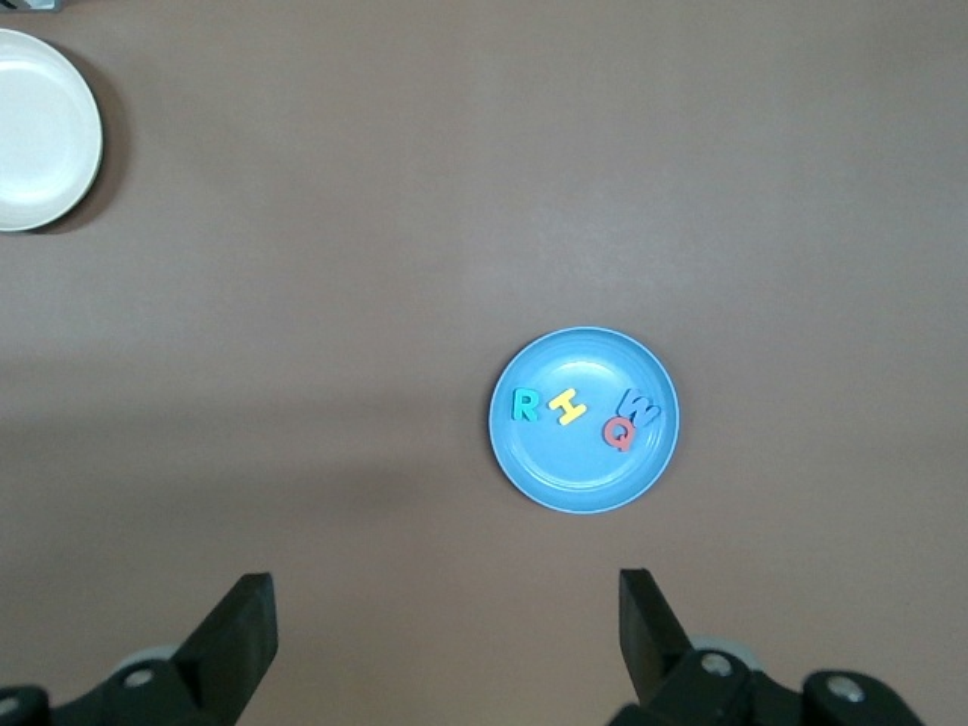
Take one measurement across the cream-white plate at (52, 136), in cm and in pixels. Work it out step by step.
Physical size ≈ 17.1 cm
Edge pixels: (51, 47), (51, 221)
Apparent size = 221 - 47 = 174 px
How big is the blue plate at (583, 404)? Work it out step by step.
Physical size ≈ 19.8 cm
Edge pixels: (489, 420), (678, 420)
Apparent size = 678 - 489 = 189 px
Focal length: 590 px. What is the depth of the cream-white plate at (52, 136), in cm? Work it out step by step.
Distance = focal length × physical size / apparent size = 590 × 17.1 / 174 = 58.0 cm
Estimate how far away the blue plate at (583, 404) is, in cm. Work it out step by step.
Distance = focal length × physical size / apparent size = 590 × 19.8 / 189 = 61.8 cm
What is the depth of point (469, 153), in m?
0.609
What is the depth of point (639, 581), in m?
0.139
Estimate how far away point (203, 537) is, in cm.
64.4
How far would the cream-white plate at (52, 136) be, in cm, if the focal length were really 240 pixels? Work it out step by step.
Distance = focal length × physical size / apparent size = 240 × 17.1 / 174 = 23.6 cm
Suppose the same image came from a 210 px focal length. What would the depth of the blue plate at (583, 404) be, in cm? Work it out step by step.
Distance = focal length × physical size / apparent size = 210 × 19.8 / 189 = 22.0 cm
